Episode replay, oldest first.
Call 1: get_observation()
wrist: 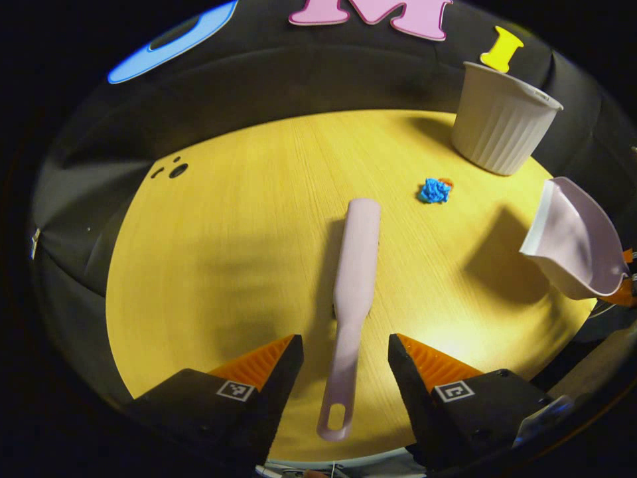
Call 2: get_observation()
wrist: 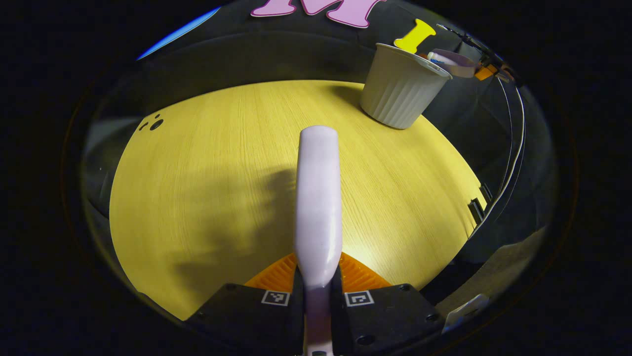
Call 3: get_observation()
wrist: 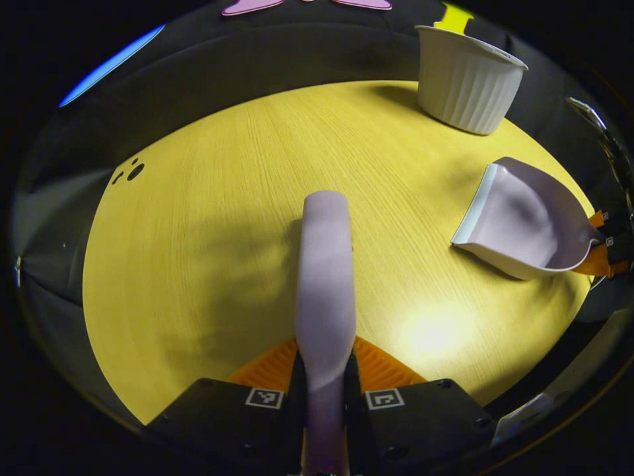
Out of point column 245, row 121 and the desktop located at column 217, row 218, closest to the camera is the desktop located at column 217, row 218.
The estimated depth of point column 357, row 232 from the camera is 21 centimeters.
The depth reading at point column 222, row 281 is 19 centimeters.
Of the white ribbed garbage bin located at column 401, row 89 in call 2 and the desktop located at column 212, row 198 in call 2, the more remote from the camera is the white ribbed garbage bin.
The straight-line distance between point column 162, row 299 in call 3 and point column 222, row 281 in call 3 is 9 centimeters.
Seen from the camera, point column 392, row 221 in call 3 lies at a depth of 21 centimeters.
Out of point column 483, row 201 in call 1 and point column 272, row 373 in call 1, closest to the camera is point column 272, row 373 in call 1.
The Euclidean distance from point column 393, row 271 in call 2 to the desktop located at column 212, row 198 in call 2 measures 32 centimeters.
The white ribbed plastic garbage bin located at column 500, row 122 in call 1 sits 23 centimeters from the camera.
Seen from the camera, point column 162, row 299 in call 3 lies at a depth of 19 centimeters.
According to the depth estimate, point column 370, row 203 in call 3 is 22 centimeters from the camera.
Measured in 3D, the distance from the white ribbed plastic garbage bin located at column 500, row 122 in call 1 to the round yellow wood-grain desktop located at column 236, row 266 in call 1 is 53 centimeters.
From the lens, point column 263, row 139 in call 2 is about 28 centimeters away.
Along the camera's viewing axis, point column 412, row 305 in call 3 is 16 centimeters out.
